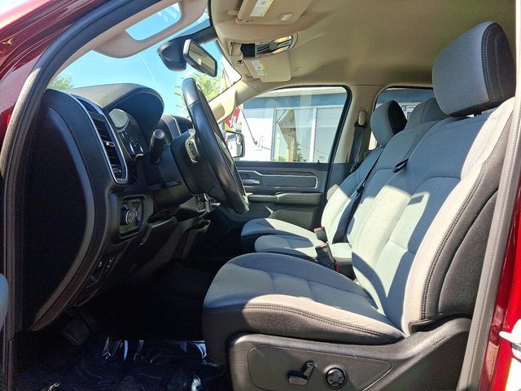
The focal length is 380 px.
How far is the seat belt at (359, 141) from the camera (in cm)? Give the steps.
Endpoints: (363, 109), (353, 171)
True size ≈ 36.0 cm
Apparent size = √((363 - 353)² + (171 - 109)²) = 63 px
Distance from the camera = focal length · true size / apparent size = 380 · 36.0 / 63 = 217.1 cm
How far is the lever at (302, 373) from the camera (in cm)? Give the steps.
Endpoints: (287, 380), (315, 365)
True size ≈ 6.0 cm
Apparent size = √((315 - 287)² + (380 - 365)²) = 32 px
Distance from the camera = focal length · true size / apparent size = 380 · 6.0 / 32 = 71.2 cm
